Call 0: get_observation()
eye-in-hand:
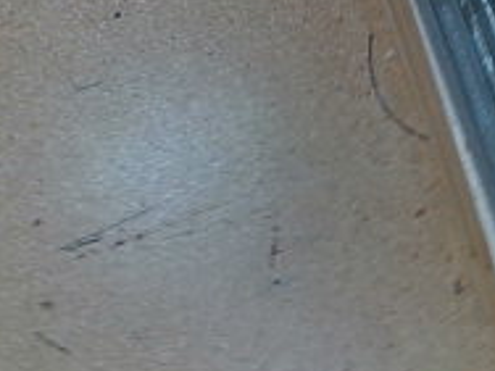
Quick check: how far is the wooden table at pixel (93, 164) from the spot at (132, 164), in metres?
0.024 m
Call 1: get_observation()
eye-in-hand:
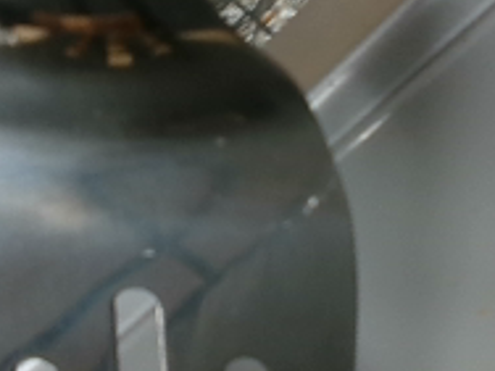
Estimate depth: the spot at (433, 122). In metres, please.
0.126 m
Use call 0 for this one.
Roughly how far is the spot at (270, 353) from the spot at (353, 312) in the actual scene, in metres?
0.061 m
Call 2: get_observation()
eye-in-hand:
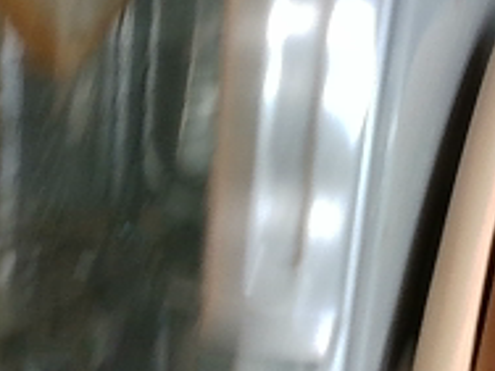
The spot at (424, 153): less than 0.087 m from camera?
Nope
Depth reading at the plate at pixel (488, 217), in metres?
0.200 m
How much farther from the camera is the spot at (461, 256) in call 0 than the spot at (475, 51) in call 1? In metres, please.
0.410 m
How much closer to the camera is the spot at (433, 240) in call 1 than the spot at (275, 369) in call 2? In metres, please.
0.040 m
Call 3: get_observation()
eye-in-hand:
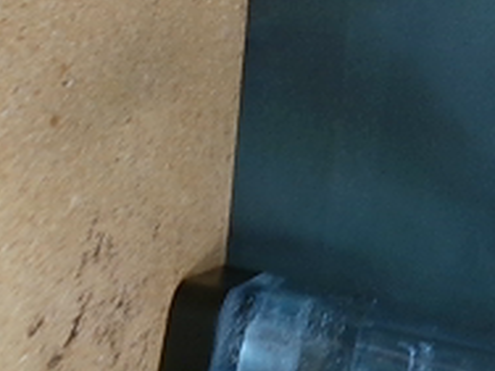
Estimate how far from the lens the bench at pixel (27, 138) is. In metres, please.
0.285 m
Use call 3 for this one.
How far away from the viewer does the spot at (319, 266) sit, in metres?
0.567 m
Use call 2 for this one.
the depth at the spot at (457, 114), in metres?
0.226 m
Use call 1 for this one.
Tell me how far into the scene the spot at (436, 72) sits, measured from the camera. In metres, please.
0.122 m
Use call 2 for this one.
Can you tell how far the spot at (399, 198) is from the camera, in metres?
0.179 m
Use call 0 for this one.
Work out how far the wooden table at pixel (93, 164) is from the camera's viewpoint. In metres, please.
0.491 m
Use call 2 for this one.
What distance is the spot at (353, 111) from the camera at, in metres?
0.157 m
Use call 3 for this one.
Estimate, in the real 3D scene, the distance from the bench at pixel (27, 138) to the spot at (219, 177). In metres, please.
0.248 m
